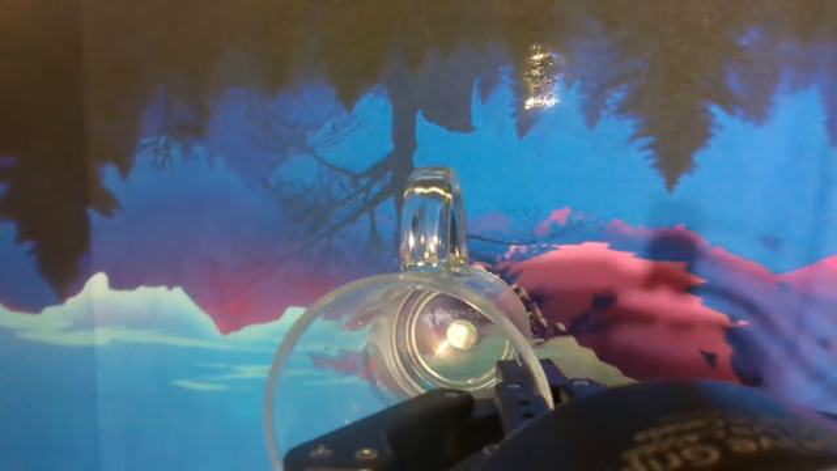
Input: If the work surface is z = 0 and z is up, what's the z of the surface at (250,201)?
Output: approx. 0.0 cm
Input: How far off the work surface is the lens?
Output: approx. 36.0 cm
